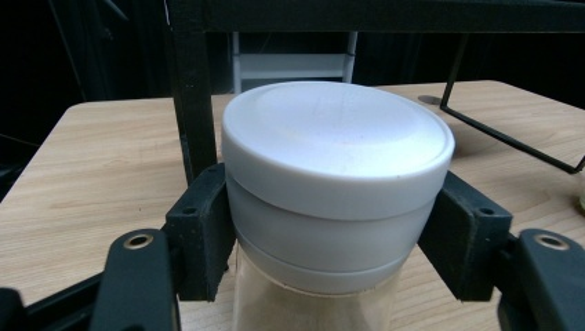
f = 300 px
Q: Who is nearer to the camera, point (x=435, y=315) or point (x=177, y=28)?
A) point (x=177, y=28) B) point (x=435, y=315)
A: A) point (x=177, y=28)
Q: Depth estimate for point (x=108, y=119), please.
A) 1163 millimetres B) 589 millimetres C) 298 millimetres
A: C) 298 millimetres
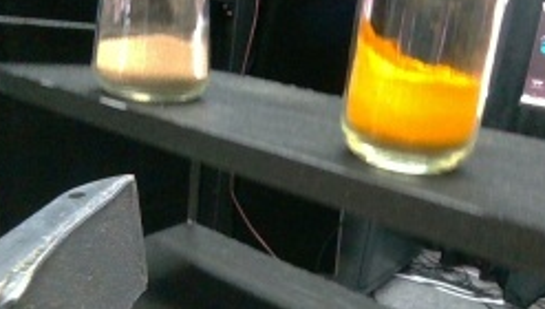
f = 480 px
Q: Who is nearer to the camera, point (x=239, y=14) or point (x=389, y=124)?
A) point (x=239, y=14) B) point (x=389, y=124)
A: B) point (x=389, y=124)
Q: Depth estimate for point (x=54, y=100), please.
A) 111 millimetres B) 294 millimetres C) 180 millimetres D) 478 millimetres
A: B) 294 millimetres
